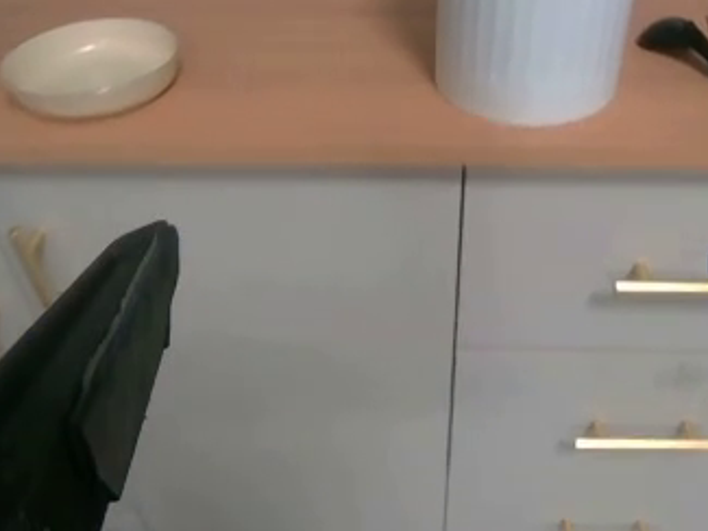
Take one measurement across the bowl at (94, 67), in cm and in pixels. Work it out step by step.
True span ≈ 13.4 cm
Edge pixels: (1, 78), (178, 59)
Span in pixels = √((178 - 1)² + (78 - 59)²) = 178 px
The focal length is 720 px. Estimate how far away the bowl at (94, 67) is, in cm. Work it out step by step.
Distance = focal length × true span / span in pixels = 720 × 13.4 / 178 = 54.2 cm
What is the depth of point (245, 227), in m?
0.550
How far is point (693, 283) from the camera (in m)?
0.568
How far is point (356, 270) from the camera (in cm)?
57.8
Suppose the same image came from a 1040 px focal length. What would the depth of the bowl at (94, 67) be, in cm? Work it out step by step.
Distance = focal length × true span / span in pixels = 1040 × 13.4 / 178 = 78.3 cm
